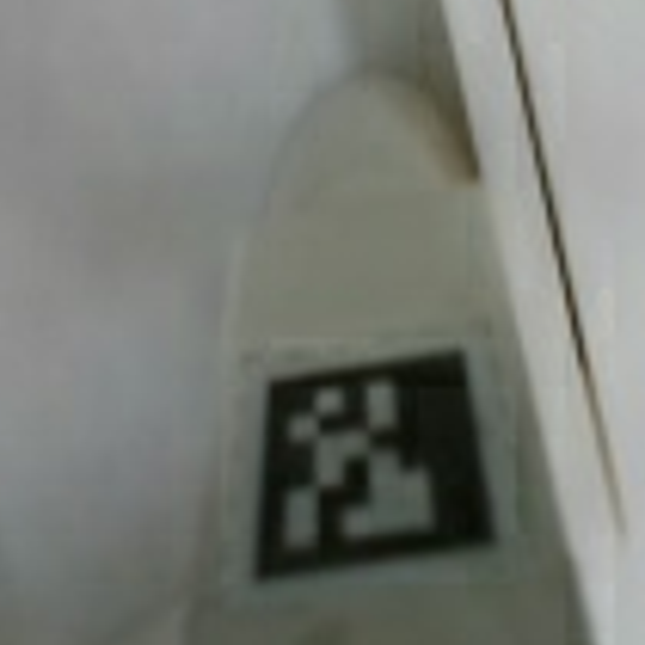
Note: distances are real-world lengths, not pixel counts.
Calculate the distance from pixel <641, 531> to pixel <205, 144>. Roughly 0.070 m.
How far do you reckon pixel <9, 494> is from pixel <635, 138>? The distance is about 0.104 m.
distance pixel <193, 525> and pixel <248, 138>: I'd say 0.039 m.
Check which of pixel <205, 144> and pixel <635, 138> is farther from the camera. The more distant is pixel <205, 144>.
